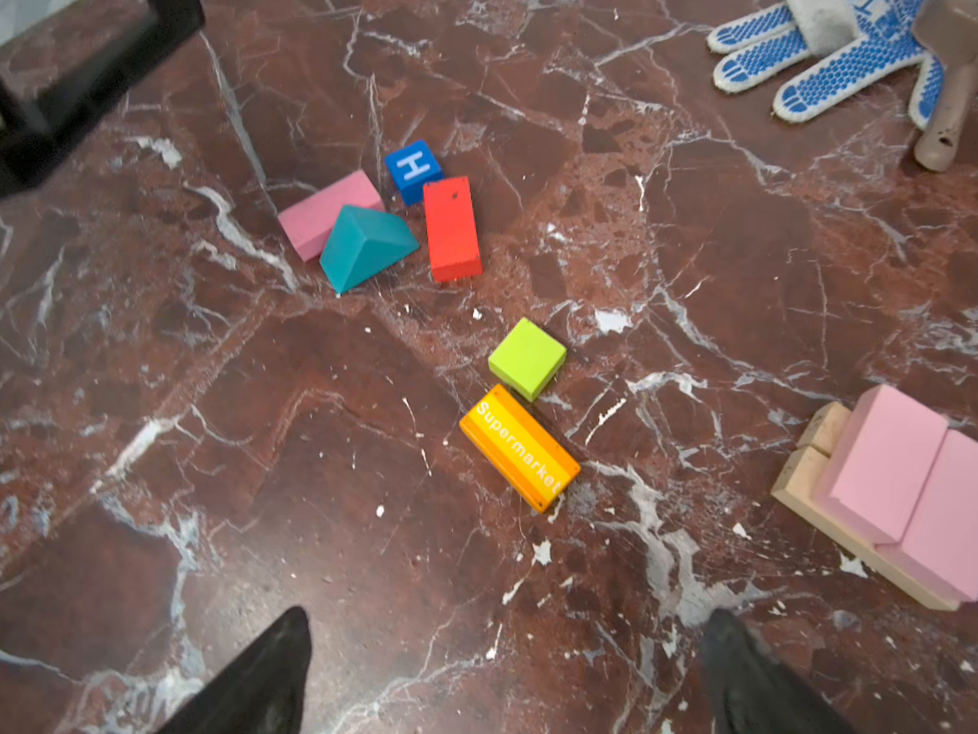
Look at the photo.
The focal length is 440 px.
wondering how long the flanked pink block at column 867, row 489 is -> Approximately 2.5in
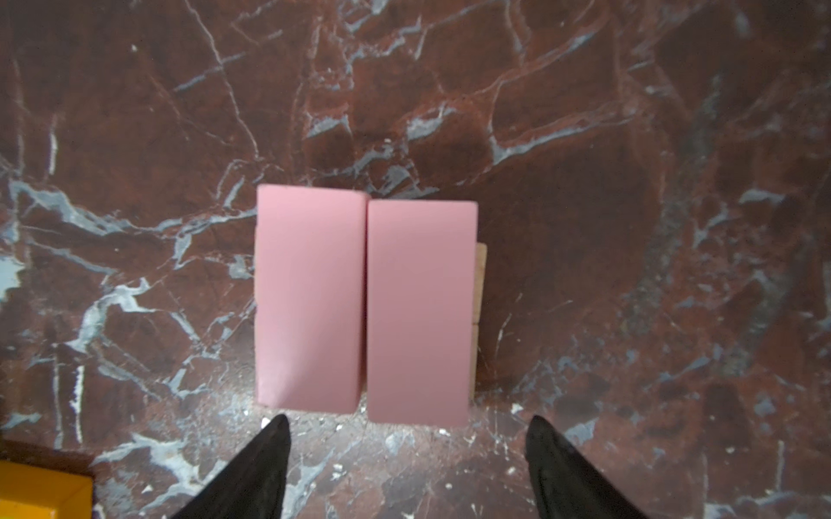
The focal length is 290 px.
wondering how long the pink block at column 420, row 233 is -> Approximately 2.4in
